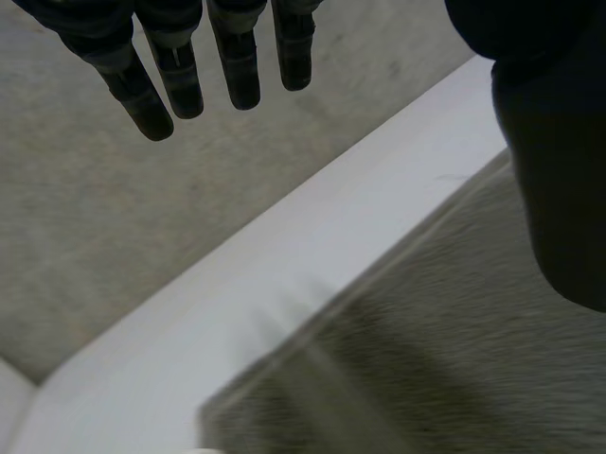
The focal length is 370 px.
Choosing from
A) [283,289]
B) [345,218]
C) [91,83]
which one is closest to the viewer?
[283,289]

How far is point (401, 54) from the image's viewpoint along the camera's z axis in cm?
68.1

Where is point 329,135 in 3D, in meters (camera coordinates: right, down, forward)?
(0.044, -0.167, 0.655)

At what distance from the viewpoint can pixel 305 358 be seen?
26.7cm

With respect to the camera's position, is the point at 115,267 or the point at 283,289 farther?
the point at 115,267

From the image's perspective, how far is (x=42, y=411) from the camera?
453mm

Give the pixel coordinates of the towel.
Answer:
(454,360)

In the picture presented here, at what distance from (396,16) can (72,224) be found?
64.0 centimetres

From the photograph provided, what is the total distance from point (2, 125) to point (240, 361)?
1.491 ft

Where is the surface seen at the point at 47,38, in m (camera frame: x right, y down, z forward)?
(-0.335, -0.252, 0.482)

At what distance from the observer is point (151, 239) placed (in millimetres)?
573

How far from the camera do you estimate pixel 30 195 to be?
19.88 inches

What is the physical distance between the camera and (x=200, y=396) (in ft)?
0.98

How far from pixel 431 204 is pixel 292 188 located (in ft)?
1.08

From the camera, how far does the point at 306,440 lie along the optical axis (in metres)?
0.21

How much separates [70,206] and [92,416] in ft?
0.97

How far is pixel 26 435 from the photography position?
0.42m
